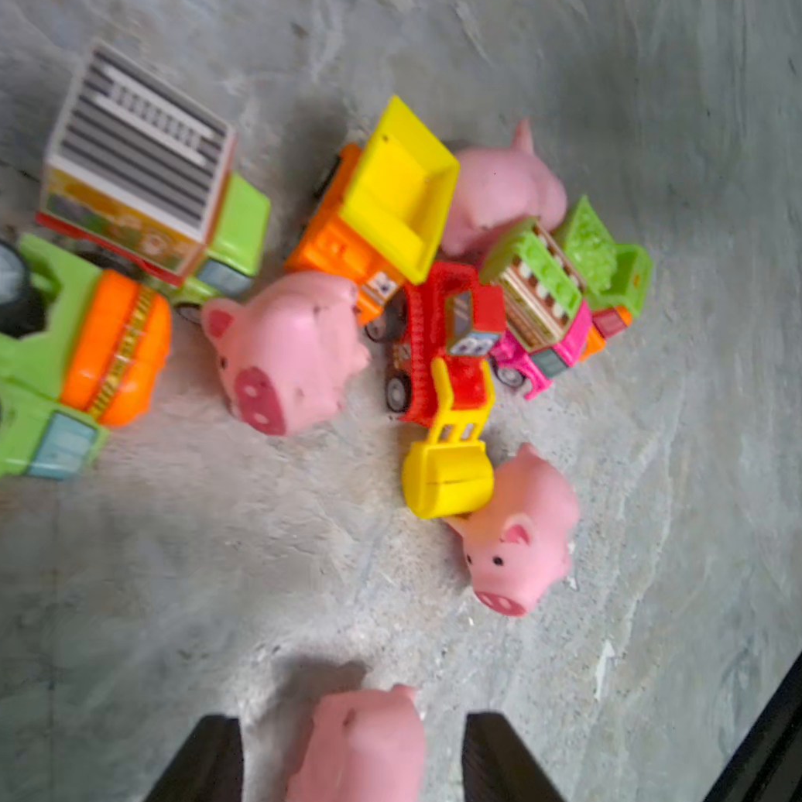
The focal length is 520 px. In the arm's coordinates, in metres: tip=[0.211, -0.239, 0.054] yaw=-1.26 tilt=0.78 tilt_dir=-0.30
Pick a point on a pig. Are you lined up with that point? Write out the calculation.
Pig: at (354, 785)
Spot straight below the gripper: (259, 674)
Offset right in the image ≈ 0.015 m
Offset up in the image ≈ -0.019 m
Image right, in the arm's axes = (cos(yaw), sin(yaw)) = (cos(-1.26), sin(-1.26)) = (0.306, -0.952)
Image up, in the arm's axes = (-sin(yaw), cos(yaw)) = (0.952, 0.306)
Move = offset right * image right + offset up * image up = 0.015 * (0.306, -0.952) + (-0.019) * (0.952, 0.306) = (-0.013, -0.020) m
New position = tip + move = (0.211, -0.239) + (-0.013, -0.020) = (0.198, -0.259) m
Distance to move = sqrt((-0.013)^2 + (-0.020)^2) = 0.024 m
Lined up (within 0.02 m)? 0.024 >= 0.02, so no
